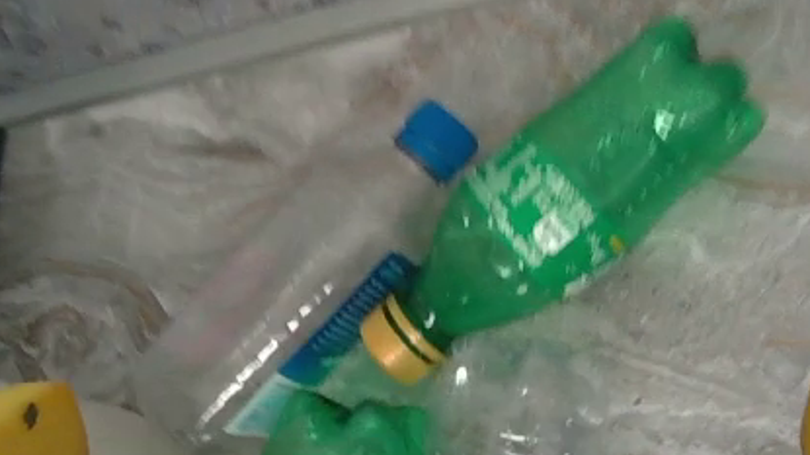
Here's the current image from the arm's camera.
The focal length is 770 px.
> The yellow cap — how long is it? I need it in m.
0.029 m
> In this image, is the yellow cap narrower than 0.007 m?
Nope
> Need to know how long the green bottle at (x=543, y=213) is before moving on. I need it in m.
0.159 m
